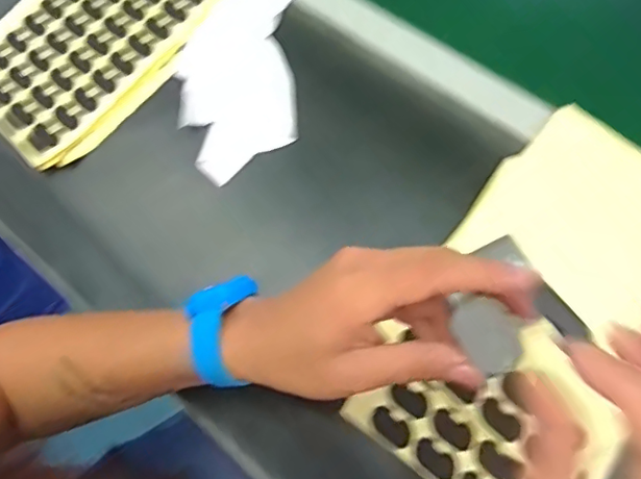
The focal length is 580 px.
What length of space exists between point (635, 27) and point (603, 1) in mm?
52

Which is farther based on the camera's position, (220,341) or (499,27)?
(499,27)

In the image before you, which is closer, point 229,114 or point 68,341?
point 68,341

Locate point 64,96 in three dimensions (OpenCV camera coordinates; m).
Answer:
(-0.220, -0.122, 0.474)

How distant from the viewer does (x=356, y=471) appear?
0.44m

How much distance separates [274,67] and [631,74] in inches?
19.51

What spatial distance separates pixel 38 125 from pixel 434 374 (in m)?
0.38

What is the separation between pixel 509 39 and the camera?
0.71 metres

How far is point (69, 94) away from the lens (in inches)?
18.70

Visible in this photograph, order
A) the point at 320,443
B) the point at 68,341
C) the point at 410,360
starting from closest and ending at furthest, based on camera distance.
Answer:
1. the point at 410,360
2. the point at 68,341
3. the point at 320,443

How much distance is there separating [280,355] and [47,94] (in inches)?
13.33

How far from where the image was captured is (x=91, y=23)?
1.610ft

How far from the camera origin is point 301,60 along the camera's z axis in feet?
1.53

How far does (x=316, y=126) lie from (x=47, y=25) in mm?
266

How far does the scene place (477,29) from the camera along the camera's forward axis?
0.71m

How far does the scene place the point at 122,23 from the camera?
0.49 meters

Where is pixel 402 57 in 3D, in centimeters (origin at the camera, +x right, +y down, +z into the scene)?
(6.8, -15.2, 47.2)

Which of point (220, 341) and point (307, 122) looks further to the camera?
point (307, 122)

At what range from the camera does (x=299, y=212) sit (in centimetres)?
46.5

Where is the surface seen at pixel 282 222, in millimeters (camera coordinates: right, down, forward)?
(-31, -15, 465)

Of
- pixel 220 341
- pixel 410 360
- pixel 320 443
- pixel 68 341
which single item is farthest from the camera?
pixel 320 443

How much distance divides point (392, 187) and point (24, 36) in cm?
35.5

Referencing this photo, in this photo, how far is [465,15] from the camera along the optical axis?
2.286 feet
